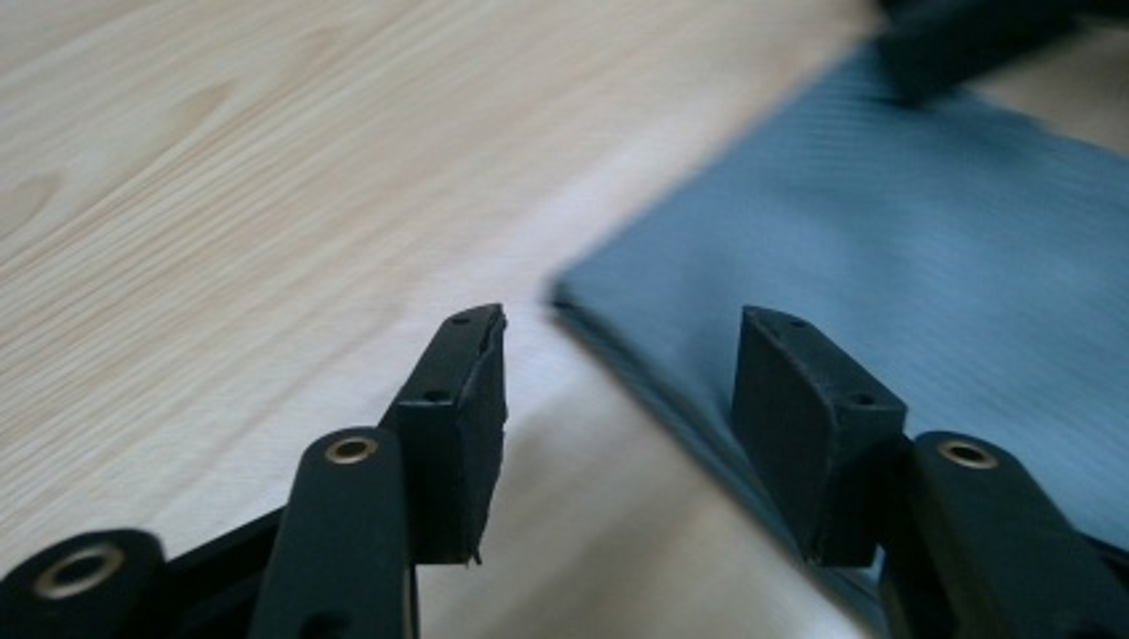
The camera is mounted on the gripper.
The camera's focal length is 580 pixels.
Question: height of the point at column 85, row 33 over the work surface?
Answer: 0.0 centimetres.

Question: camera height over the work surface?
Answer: 11.7 centimetres.

